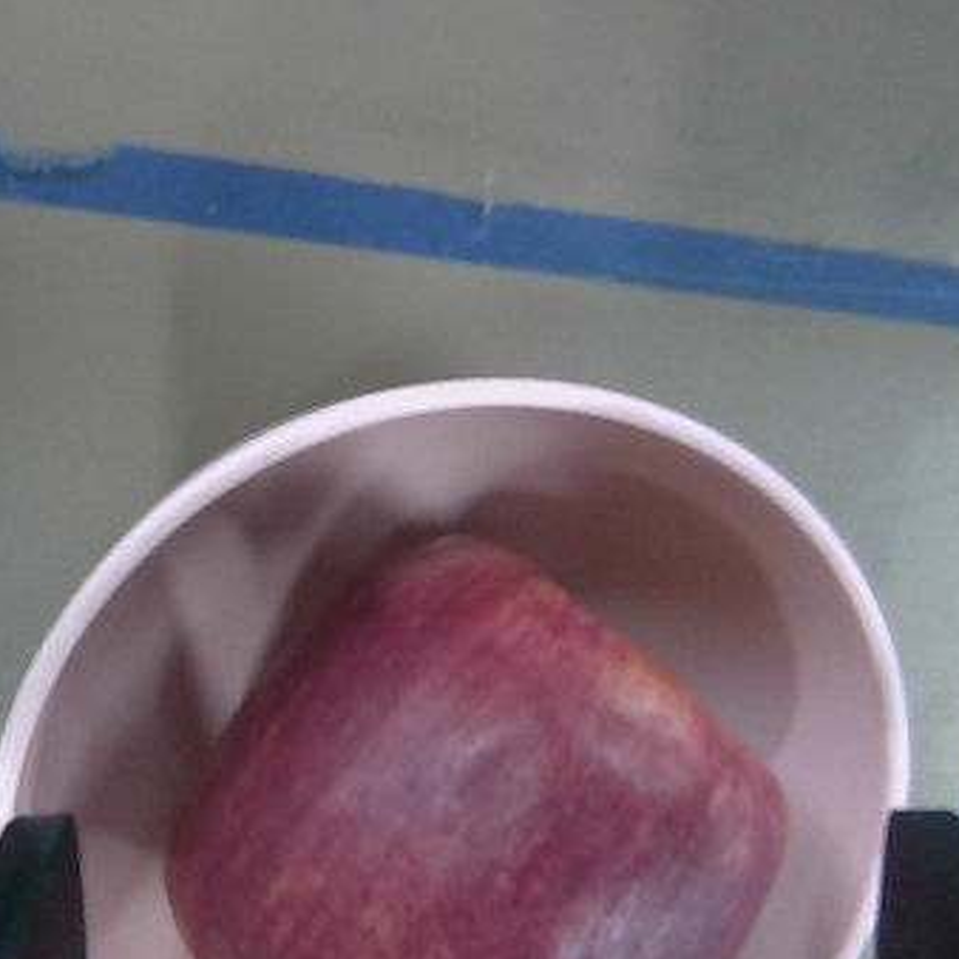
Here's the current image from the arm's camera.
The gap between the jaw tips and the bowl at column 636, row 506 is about 58 millimetres.
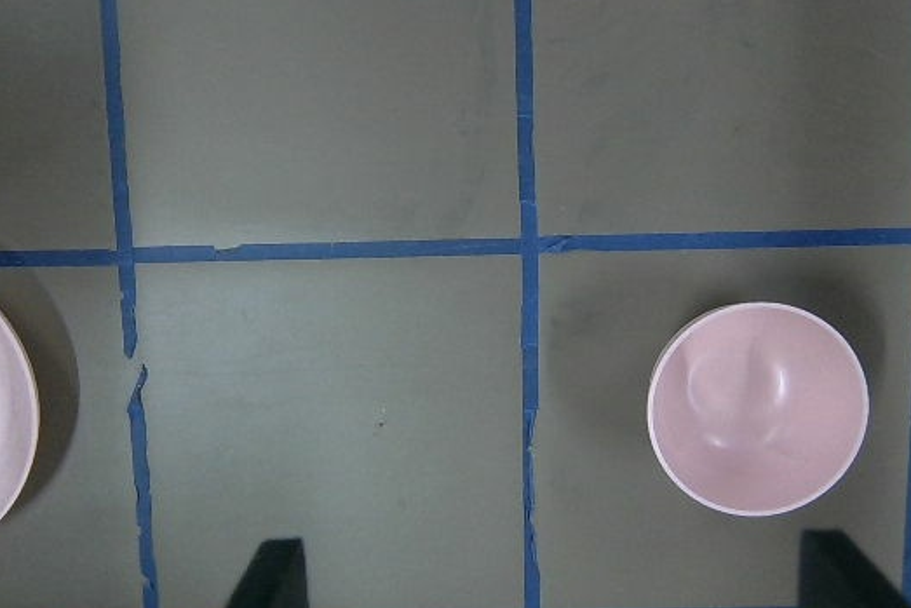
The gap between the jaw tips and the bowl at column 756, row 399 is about 361 millimetres.
